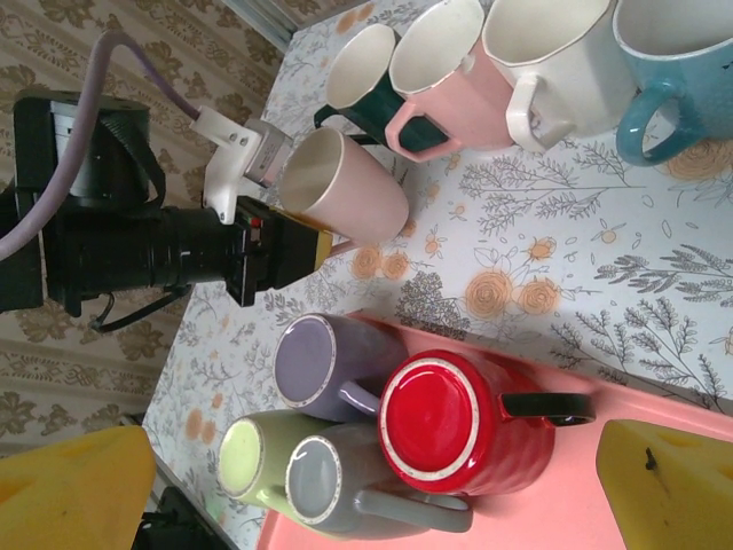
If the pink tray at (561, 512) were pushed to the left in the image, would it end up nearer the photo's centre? Yes.
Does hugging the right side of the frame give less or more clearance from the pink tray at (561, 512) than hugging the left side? Less.
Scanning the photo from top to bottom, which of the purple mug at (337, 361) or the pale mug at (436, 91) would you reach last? The purple mug.
